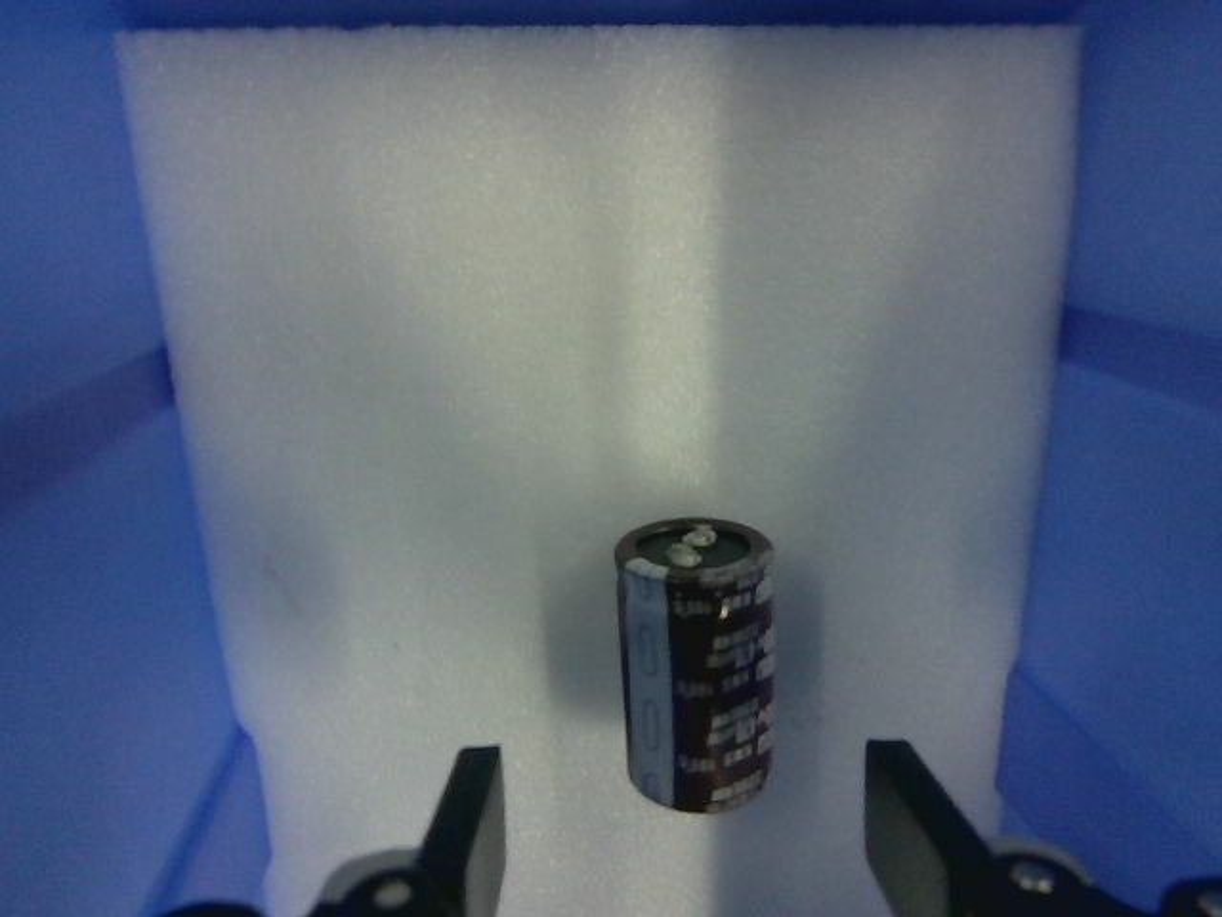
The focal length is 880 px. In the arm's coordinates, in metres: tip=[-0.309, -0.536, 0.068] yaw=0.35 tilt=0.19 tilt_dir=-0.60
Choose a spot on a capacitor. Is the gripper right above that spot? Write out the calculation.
Capacitor: pixel (697, 639)
Spot straight below the gripper: (663, 722)
Gap right in the image: about 0.006 m
Gap up in the image: about 0.019 m
Image right, in the arm's axes = (cos(yaw), sin(yaw)) = (cos(0.35), sin(0.35)) = (0.939, 0.343)
Image up, in the arm's axes = (-sin(yaw), cos(yaw)) = (-0.343, 0.939)
Move = gap right * image right + gap up * image up = 0.006 * (0.939, 0.343) + 0.019 * (-0.343, 0.939) = (-0.001, 0.020) m
Goal = tip + move = (-0.309, -0.536) + (-0.001, 0.020) = (-0.310, -0.516) m
Length of the move = sqrt((-0.001)^2 + 0.020^2) = 0.02002 m
Lined up (within 0.02 m)? 0.02002 >= 0.02, so no
